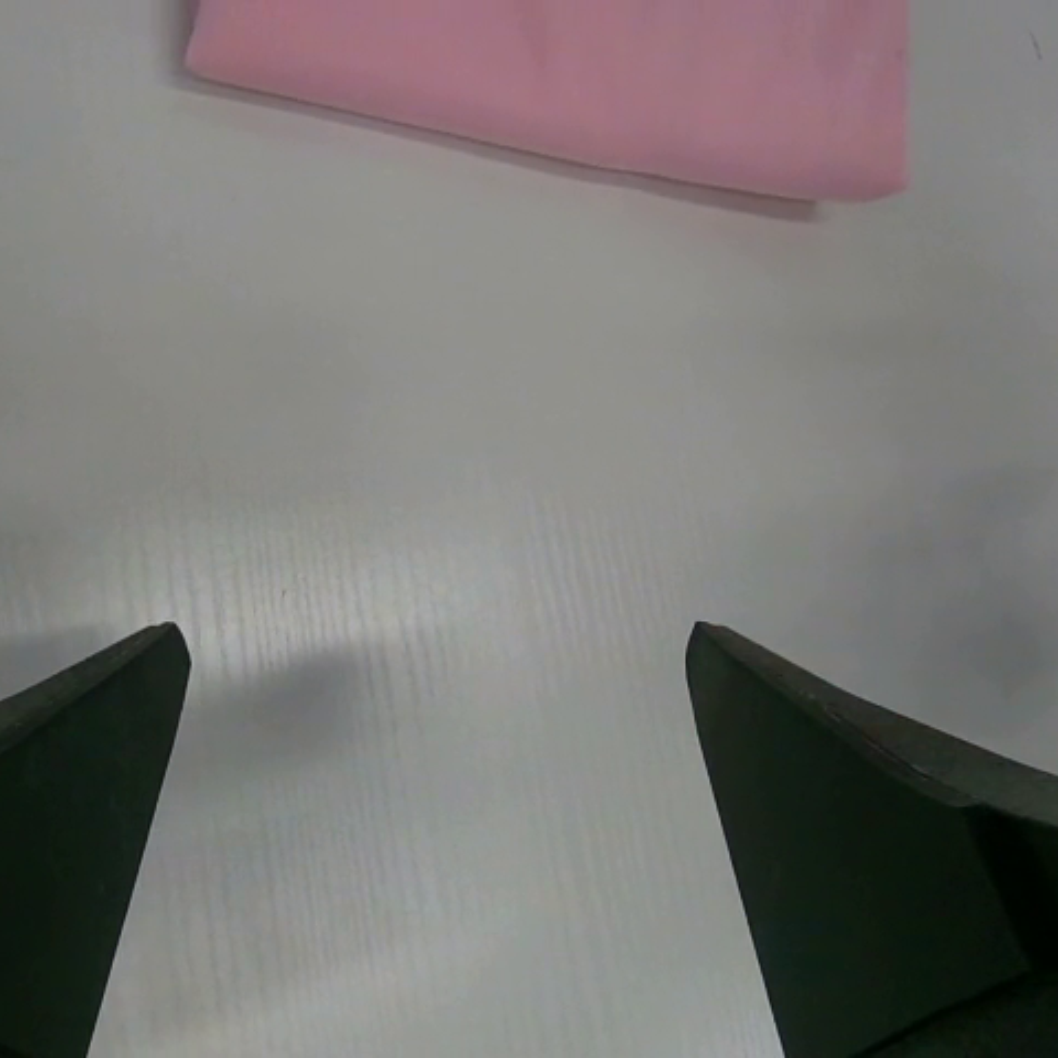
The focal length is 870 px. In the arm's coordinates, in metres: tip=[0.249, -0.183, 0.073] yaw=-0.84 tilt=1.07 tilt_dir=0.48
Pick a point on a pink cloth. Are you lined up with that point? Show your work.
Pink cloth: pixel (774, 98)
Where the gripper would land, going straight down: (325, 646)
Gap right in the picture ≈ 0.130 m
Gap up in the picture ≈ 0.164 m
Picture right, in the arm's axes = (cos(yaw), sin(yaw)) = (cos(-0.84), sin(-0.84)) = (0.667, -0.745)
Picture up, in the arm's axes = (-sin(yaw), cos(yaw)) = (0.745, 0.667)
Move = gap right × picture right + gap up × picture up = 0.130 × (0.667, -0.745) + 0.164 × (0.745, 0.667) = (0.209, 0.013) m
Goal = tip + move = (0.249, -0.183) + (0.209, 0.013) = (0.458, -0.170) m
Length of the move = √(0.209² + 0.013²) = 0.209 m
Lined up (within 0.02 m)? 0.209 ≥ 0.02, so no
